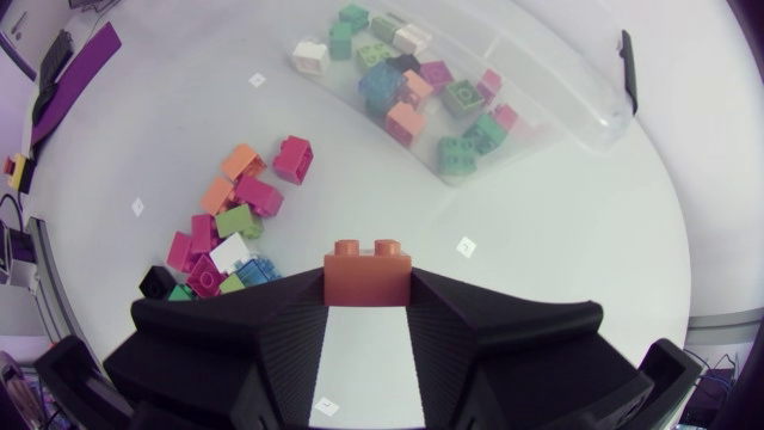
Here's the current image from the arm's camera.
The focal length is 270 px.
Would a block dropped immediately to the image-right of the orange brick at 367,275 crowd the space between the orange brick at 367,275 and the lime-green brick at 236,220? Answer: No.
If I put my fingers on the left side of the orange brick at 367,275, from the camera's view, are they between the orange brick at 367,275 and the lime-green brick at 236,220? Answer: Yes.
